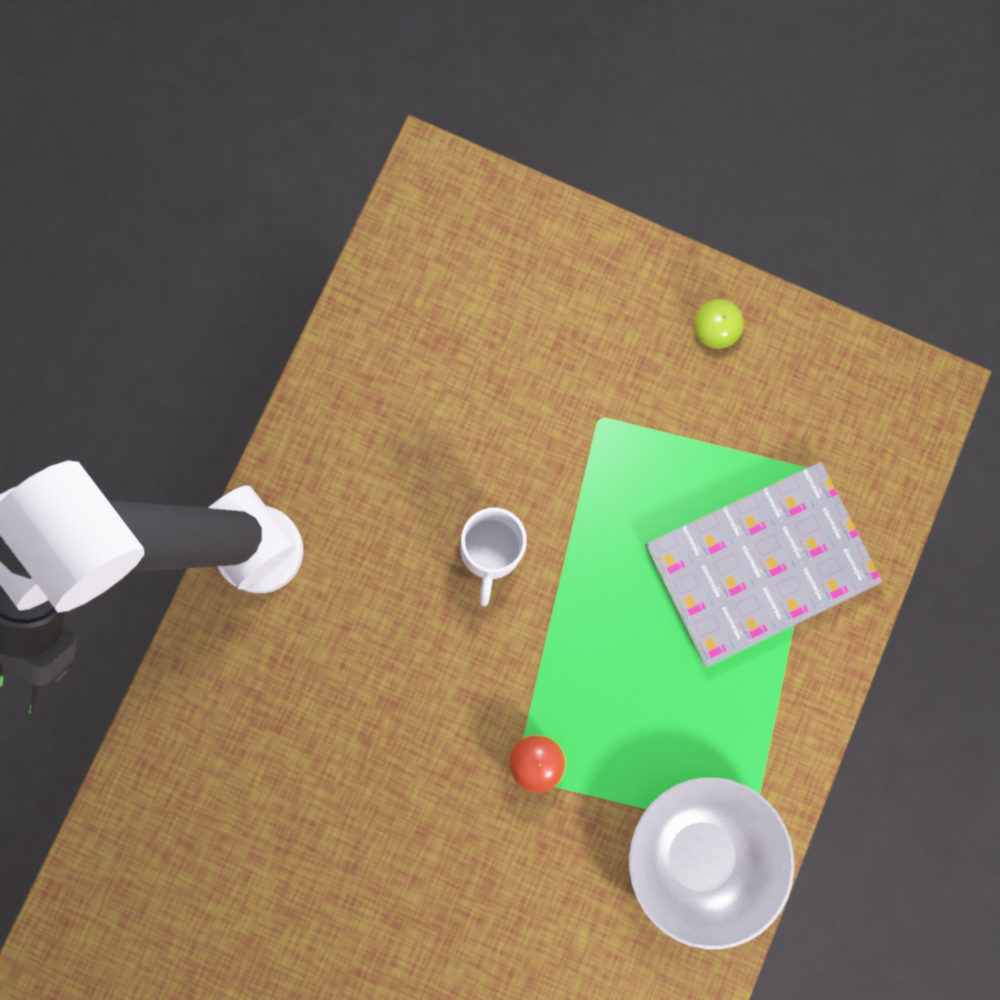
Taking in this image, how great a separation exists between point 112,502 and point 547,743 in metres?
0.639

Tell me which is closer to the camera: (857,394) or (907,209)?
(857,394)

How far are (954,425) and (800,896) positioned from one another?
3.809 feet

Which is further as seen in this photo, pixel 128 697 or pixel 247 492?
pixel 128 697

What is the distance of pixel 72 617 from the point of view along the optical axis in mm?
2405

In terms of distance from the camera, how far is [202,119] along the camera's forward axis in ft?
8.431

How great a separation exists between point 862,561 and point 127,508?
90.2 centimetres

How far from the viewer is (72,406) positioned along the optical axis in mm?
2467

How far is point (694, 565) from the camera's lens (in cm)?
152.5

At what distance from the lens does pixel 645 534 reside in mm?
1553

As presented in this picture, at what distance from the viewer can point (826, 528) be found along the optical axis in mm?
1540

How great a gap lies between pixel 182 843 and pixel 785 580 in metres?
0.776

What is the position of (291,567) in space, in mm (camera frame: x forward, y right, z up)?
(1491, -245, -79)

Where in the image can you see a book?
(762,564)

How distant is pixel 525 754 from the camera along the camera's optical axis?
1.450 meters

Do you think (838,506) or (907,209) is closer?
(838,506)

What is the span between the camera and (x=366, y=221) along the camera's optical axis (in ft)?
5.241

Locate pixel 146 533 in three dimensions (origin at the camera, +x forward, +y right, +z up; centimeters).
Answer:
(103.8, -28.9, -2.7)
